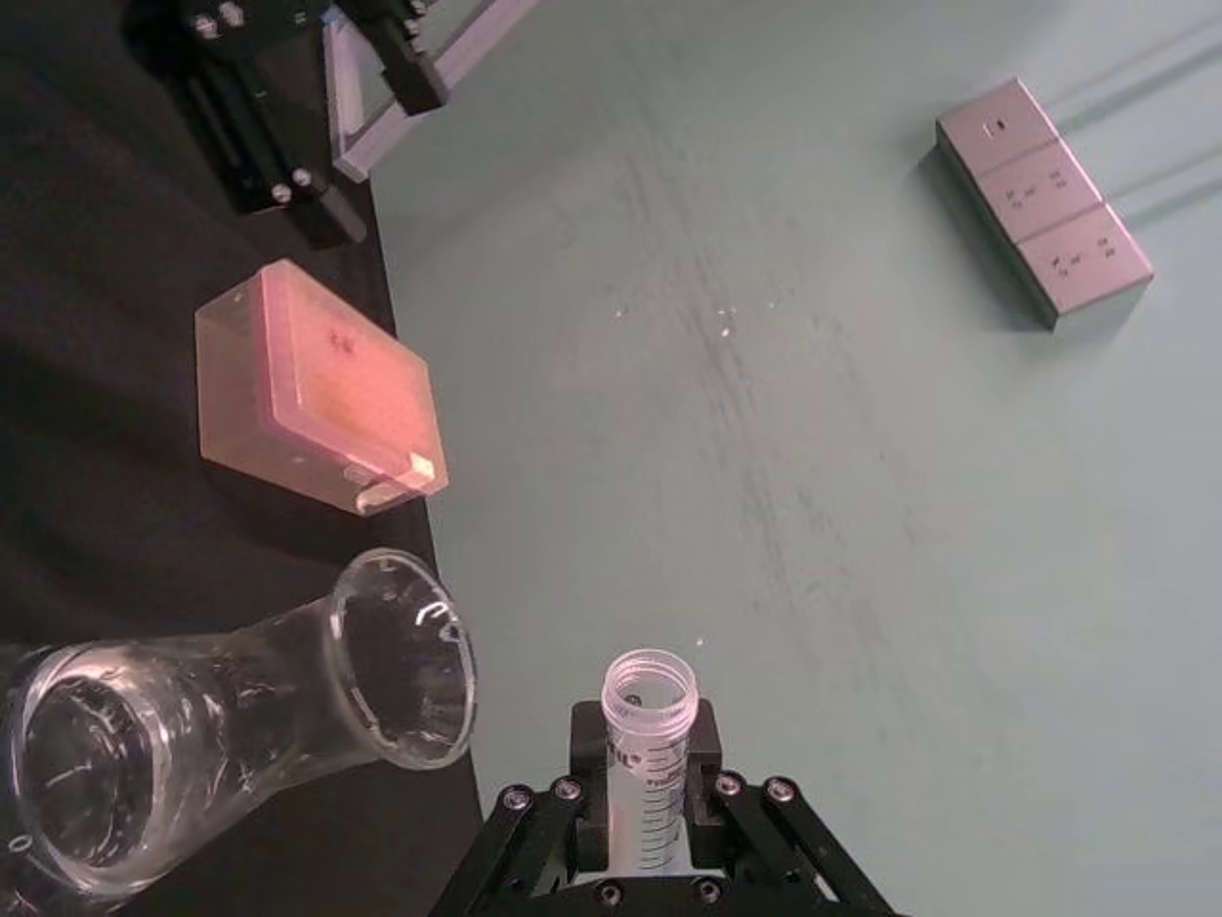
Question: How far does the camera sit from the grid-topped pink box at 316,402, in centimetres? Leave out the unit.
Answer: 32.1

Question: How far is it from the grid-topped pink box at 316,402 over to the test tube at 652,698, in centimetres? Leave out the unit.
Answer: 23.2

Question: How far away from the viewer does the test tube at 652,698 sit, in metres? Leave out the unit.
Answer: 0.146

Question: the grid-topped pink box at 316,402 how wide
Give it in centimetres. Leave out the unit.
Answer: 12.3

